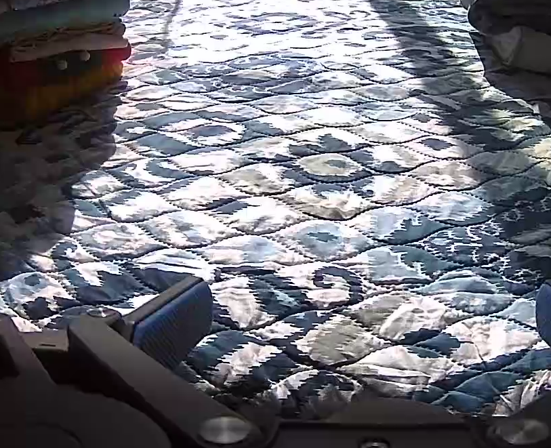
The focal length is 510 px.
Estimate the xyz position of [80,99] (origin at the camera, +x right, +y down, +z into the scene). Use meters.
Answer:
(-0.250, -0.146, 0.592)

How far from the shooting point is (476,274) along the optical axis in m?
0.359

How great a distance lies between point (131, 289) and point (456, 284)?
0.240m

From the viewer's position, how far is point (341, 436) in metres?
0.064

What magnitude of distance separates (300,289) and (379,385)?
9.2 centimetres

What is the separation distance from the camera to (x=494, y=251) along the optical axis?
37.4 cm

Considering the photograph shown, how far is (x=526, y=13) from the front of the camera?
0.570 m

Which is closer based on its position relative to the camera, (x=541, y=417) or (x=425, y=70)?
(x=541, y=417)

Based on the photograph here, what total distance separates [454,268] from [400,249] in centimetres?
4.5

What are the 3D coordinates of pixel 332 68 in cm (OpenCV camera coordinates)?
(6.8, -19.5, 61.2)

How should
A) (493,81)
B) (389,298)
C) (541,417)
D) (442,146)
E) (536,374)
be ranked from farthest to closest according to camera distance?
(493,81) > (442,146) > (389,298) > (536,374) > (541,417)

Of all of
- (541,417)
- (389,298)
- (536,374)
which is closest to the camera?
(541,417)

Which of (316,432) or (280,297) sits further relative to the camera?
(280,297)

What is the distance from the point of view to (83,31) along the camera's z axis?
0.557 metres

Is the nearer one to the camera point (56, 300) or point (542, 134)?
point (56, 300)

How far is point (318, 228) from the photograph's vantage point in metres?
0.406

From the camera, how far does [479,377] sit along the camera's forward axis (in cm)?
30.2

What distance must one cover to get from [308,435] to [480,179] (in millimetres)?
423

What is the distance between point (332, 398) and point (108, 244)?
0.716 feet

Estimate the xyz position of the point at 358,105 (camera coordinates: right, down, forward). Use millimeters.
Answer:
(91, -132, 547)

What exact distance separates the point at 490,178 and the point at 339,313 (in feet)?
0.689

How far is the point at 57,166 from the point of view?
19.15 inches

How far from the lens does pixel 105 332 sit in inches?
3.72
